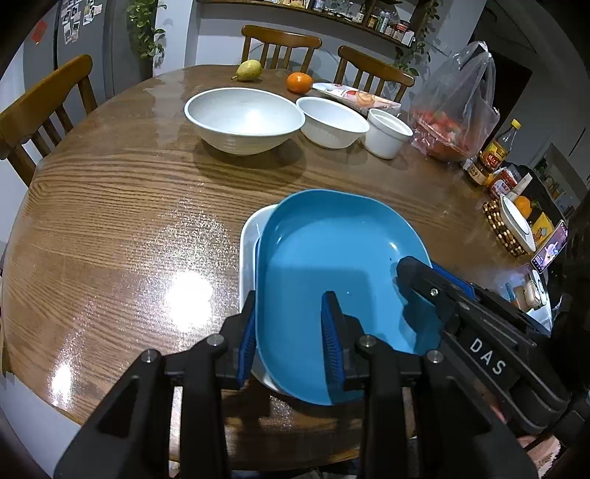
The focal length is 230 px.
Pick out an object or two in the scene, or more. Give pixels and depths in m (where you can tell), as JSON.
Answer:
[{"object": "medium white bowl", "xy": [332, 122]}, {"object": "round table", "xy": [110, 220], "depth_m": 0.160}, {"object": "small white pot", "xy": [387, 134], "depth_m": 0.298}, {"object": "blue rounded plate", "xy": [332, 265], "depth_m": 0.156}, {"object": "large white bowl", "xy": [243, 118], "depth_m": 0.268}, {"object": "beaded trivet", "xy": [503, 231]}]

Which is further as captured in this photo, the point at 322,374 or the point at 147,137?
the point at 147,137

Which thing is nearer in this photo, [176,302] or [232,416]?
[232,416]

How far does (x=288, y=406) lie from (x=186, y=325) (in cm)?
8.9

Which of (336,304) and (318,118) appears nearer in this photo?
(336,304)

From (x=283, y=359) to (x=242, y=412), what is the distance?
2.17 inches

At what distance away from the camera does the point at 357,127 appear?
0.31 metres

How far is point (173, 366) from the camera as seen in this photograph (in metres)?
0.07

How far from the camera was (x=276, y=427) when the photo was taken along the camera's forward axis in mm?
111

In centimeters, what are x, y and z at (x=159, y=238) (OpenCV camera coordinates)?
(-11.6, -0.2, 16.7)

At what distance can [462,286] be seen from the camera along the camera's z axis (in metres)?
0.12

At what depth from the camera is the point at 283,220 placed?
14.9 centimetres

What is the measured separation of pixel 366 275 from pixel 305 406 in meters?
0.10

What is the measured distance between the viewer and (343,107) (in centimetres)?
32.1

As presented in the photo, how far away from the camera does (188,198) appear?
19.8 cm

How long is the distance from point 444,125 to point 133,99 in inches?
26.50

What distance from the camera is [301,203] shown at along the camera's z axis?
0.502 ft

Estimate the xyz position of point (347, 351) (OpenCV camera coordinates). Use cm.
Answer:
(1.9, 4.1, 7.6)
